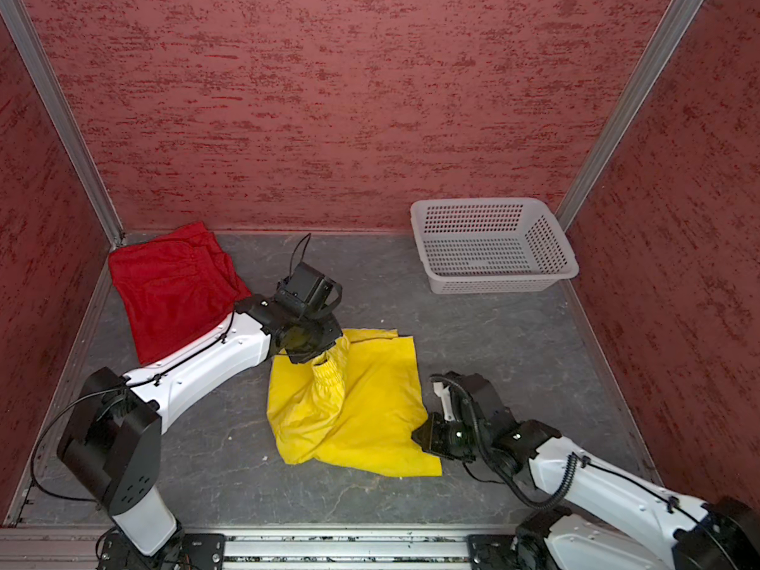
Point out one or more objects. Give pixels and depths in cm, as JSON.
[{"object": "white plastic laundry basket", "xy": [518, 245], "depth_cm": 121.2}, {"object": "aluminium front rail", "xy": [4, 558], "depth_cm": 76.2}]
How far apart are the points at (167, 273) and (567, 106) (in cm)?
99.1
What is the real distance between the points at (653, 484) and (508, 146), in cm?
77.8
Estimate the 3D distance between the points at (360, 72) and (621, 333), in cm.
80.3
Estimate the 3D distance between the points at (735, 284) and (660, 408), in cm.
29.1
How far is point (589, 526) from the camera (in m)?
0.62
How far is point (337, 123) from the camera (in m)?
1.00
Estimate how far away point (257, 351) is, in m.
0.58
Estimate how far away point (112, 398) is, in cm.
50.0
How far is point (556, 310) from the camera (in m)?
1.09
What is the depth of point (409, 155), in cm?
108.4
